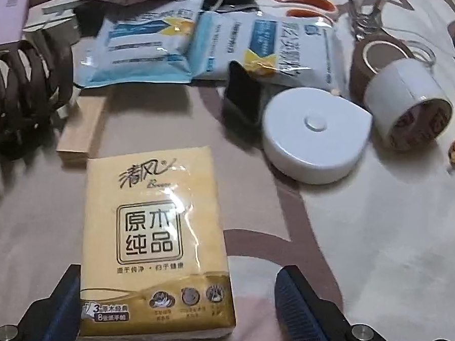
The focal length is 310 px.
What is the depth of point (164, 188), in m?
0.116
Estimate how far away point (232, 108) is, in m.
0.146
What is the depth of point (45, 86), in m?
0.142
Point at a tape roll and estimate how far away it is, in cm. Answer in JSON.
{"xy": [394, 86], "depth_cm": 11.9}
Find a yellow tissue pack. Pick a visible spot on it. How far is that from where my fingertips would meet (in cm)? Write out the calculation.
Where the fingertips would meet: at (187, 276), depth ~ 12.9 cm
Yellow tissue pack: at (155, 278), depth ~ 9.8 cm
Ahead = object depth - fingertip depth = 9.8 - 12.9 = -3.1 cm
Right of the fingertips ~ -1.1 cm
Down from the fingertips ~ -0.8 cm
Straight-line distance = sqrt(ahead**2 + right**2 + down**2) = sqrt((-3.1)**2 + (-1.1)**2 + (-0.8)**2) = 3.4 cm
